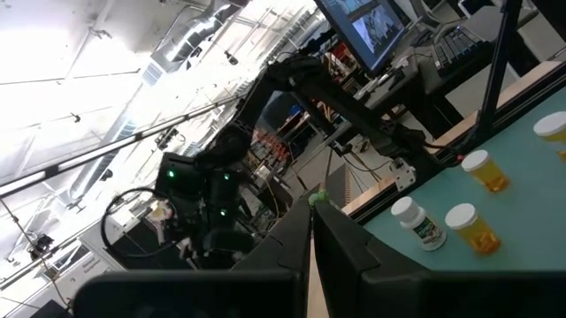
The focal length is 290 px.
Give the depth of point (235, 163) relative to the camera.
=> Approx. 18.9 in.
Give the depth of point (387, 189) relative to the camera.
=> Approx. 29.8 in.
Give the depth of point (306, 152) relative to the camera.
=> Approx. 177.4 in.
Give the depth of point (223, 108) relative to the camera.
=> Approx. 181.4 in.
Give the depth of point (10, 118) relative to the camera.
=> Approx. 101.9 in.
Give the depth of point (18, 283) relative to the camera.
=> Approx. 137.9 in.
